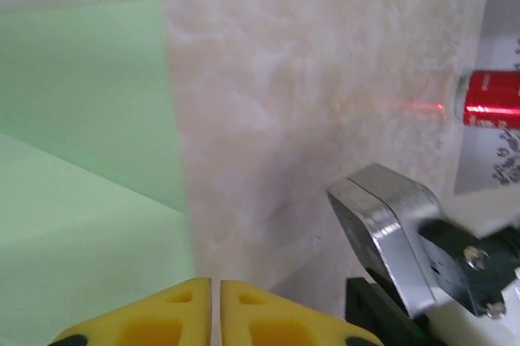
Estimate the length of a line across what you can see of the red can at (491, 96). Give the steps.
True size: about 6.2 cm
Edge pixels: (490, 127), (492, 71)
Size in the image = sqrt((492 - 490)^2 + (127 - 71)^2) = 56 px
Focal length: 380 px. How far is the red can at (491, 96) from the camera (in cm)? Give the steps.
Distance from the camera = focal length * true size / size in the image = 380 * 6.2 / 56 = 42.1 cm
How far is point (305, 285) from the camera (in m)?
0.200
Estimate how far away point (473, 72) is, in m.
0.430
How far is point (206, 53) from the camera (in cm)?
11.7
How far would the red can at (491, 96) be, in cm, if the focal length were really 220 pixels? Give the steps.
Distance from the camera = focal length * true size / size in the image = 220 * 6.2 / 56 = 24.4 cm
